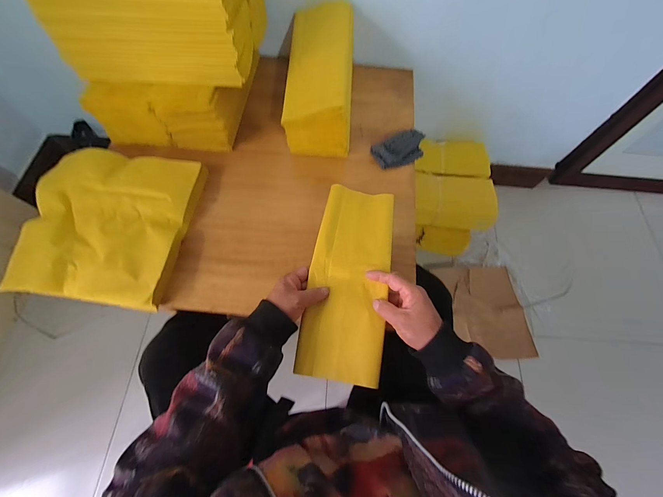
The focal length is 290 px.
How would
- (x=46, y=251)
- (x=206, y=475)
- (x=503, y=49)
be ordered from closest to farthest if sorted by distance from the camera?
(x=206, y=475) < (x=46, y=251) < (x=503, y=49)

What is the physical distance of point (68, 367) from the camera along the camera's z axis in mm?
939

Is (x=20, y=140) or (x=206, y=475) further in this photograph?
(x=20, y=140)

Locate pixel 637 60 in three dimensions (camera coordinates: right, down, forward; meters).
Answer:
(0.776, -0.478, 0.729)

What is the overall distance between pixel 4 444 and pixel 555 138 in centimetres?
198.2

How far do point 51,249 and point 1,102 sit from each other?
2.881 feet

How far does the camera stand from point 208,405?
31.2cm

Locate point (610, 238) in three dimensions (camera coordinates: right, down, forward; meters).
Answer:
(1.101, -0.038, 1.135)

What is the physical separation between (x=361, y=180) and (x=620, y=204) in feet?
3.845

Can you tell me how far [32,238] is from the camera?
0.495 meters

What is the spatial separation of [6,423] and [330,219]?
117.7cm

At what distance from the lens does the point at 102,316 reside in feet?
3.120

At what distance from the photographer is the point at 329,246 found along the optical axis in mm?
452

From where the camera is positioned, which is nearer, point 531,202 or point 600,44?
point 600,44

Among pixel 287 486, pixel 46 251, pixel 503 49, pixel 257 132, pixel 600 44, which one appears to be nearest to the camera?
pixel 287 486

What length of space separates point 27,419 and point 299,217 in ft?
3.624

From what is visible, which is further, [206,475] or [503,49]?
[503,49]

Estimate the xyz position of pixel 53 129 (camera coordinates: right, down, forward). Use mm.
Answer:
(-1049, -448, 1086)

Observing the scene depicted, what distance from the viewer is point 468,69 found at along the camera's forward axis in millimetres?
1068

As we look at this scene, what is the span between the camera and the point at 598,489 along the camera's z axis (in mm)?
278

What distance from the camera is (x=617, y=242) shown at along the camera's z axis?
112.5 centimetres

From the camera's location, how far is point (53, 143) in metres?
1.097

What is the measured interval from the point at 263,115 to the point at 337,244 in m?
0.415
